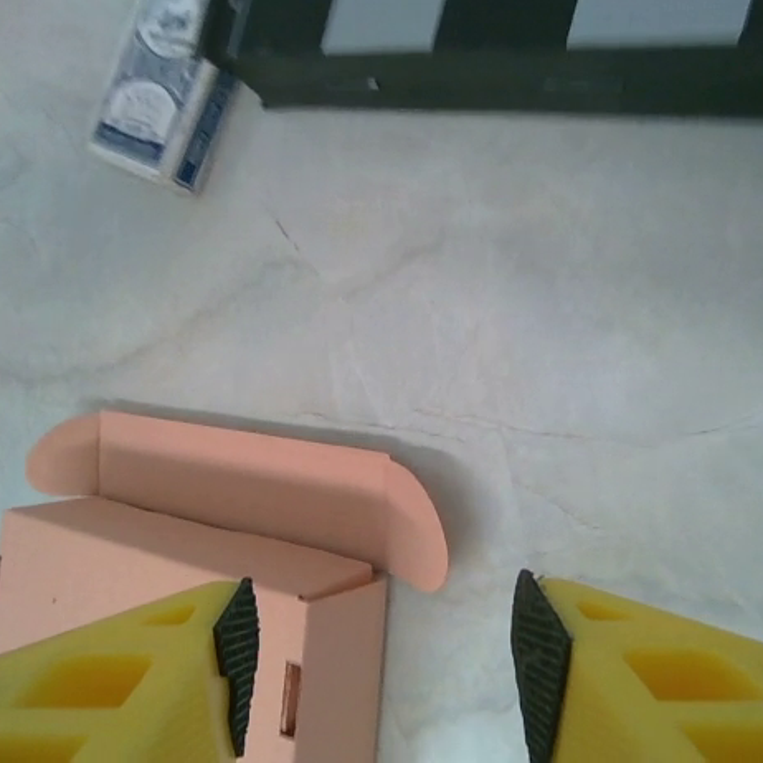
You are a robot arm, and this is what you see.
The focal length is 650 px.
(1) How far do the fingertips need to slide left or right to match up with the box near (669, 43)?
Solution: 6.7 centimetres right.
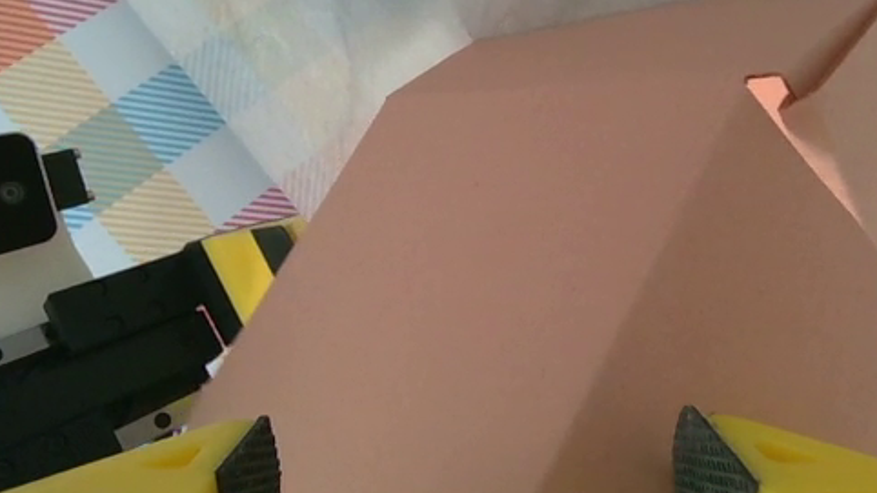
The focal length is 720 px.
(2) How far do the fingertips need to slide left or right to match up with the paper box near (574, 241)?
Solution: 1.7 centimetres right.
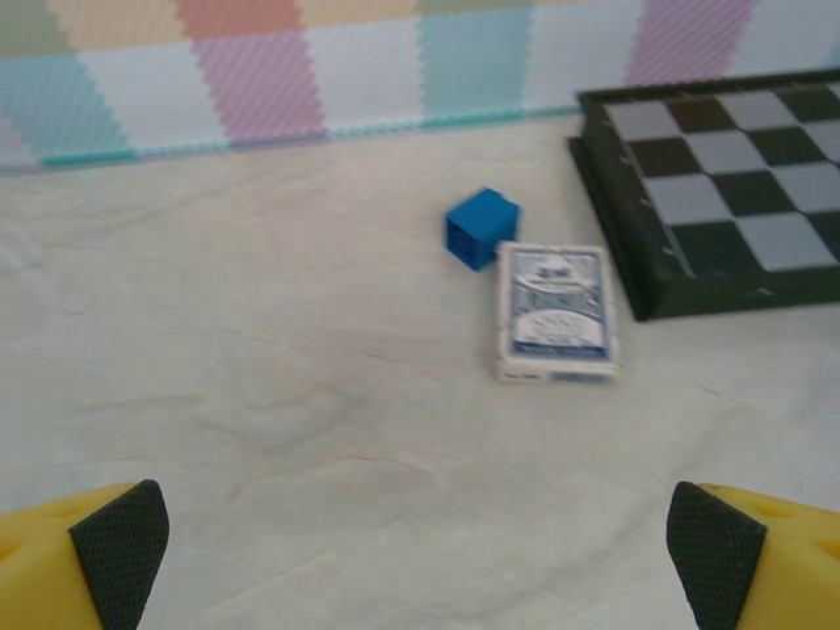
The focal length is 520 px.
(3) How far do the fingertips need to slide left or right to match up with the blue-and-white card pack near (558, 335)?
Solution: 8.0 centimetres right.
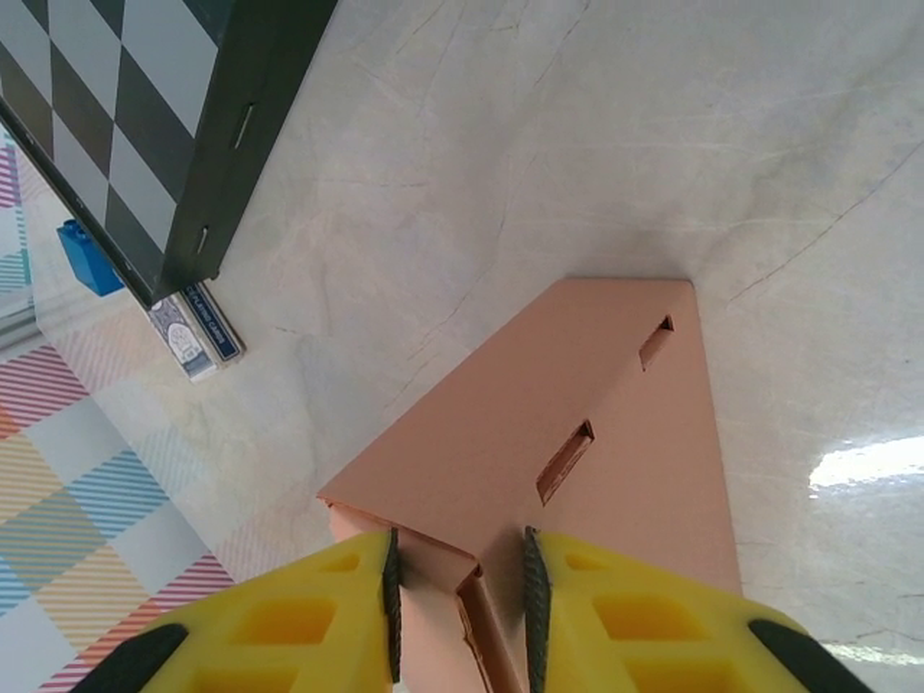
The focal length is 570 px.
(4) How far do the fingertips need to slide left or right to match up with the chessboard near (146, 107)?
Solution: 11.1 centimetres left.
